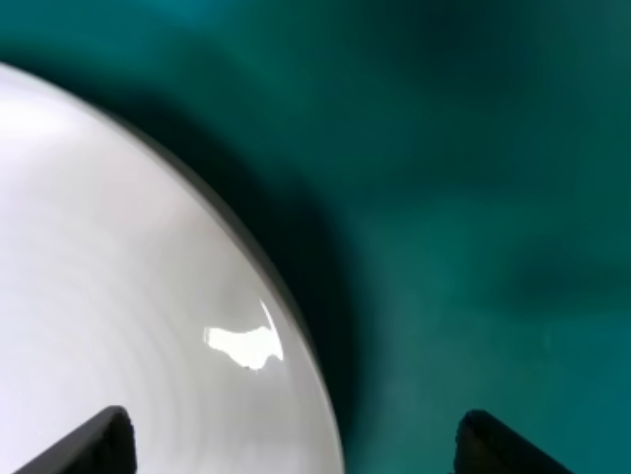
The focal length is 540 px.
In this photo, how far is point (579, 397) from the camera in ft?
0.404

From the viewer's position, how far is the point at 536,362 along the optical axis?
122 millimetres

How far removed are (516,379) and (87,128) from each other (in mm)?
114

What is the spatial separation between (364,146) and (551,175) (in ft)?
0.123

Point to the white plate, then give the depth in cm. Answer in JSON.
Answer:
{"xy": [14, 275], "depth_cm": 14.8}

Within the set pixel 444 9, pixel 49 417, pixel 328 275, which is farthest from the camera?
pixel 49 417

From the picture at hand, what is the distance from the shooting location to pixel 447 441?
13.5 cm

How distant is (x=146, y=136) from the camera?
12.1 centimetres

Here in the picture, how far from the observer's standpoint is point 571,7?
0.323ft

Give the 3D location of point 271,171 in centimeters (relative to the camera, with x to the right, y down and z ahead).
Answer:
(-1.0, -1.5, 12.2)

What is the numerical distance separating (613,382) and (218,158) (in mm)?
100

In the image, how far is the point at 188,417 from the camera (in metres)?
0.148

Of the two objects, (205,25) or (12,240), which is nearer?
(205,25)

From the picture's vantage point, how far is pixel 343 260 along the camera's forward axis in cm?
12.5

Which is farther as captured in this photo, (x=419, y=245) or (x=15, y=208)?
(x=15, y=208)

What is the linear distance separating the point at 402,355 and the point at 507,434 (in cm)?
4.8

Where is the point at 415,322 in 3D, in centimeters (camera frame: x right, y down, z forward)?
(2.3, 2.0, 12.6)

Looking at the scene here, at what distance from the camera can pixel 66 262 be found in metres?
0.142
